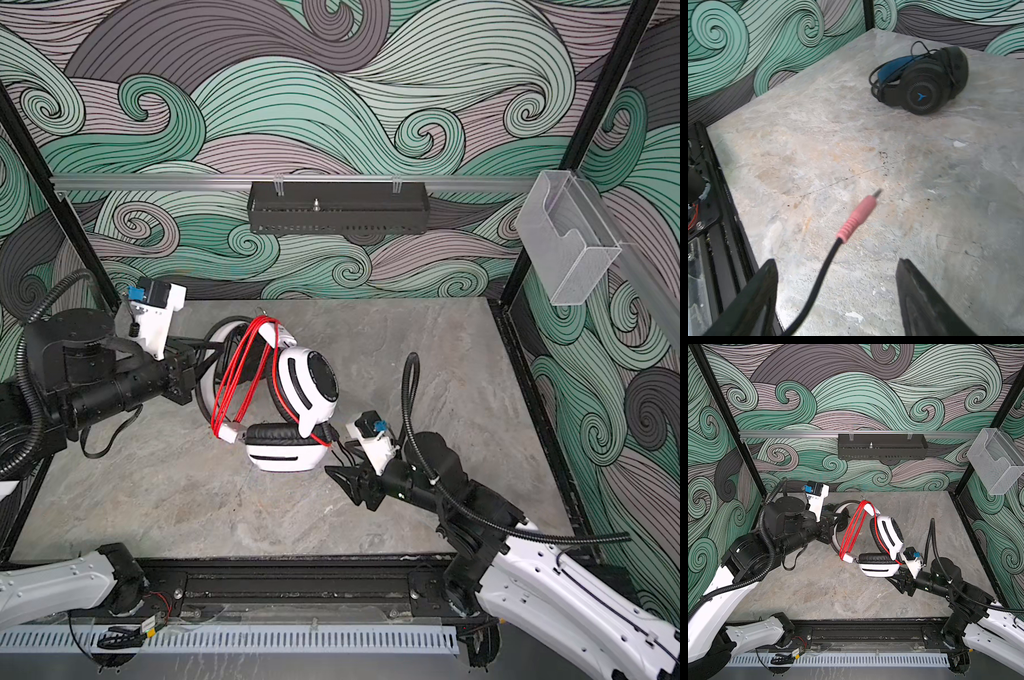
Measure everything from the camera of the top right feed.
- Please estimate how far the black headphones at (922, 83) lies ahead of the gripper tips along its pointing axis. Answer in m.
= 0.338
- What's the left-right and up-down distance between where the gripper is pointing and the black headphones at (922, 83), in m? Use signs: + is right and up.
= 0.169, 0.032
